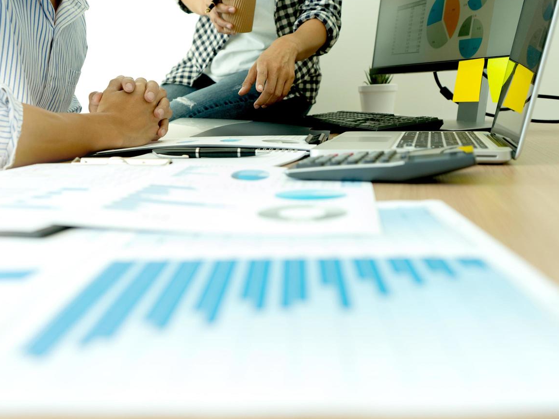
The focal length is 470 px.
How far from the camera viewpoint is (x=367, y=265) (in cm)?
22

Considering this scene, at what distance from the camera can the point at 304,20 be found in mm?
1185

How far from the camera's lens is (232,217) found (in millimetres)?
294

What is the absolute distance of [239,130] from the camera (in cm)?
82

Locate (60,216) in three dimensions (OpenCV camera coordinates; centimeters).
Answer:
(-14, 0, 30)

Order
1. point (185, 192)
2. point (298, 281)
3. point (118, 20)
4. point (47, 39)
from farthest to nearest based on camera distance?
1. point (118, 20)
2. point (47, 39)
3. point (185, 192)
4. point (298, 281)

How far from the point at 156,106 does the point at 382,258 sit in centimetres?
63

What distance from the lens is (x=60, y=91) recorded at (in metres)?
1.02

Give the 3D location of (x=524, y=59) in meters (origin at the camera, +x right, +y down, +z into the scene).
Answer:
(0.33, -0.20, 0.63)

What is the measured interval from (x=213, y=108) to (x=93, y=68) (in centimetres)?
134

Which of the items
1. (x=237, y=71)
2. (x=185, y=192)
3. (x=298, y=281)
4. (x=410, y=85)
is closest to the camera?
(x=298, y=281)

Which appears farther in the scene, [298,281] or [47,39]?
[47,39]

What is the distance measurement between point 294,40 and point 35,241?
3.00 ft

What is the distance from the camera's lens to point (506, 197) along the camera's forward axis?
1.25 feet

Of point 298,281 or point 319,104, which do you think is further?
point 319,104

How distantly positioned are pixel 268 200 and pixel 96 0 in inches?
86.6

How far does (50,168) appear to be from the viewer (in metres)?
0.52

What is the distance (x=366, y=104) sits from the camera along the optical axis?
1370 mm

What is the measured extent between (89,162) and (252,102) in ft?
2.32

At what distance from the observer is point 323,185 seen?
403mm

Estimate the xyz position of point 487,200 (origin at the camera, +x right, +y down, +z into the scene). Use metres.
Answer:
(0.16, -0.01, 0.37)

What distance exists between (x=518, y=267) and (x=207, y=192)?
228mm

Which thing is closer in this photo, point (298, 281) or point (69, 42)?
point (298, 281)
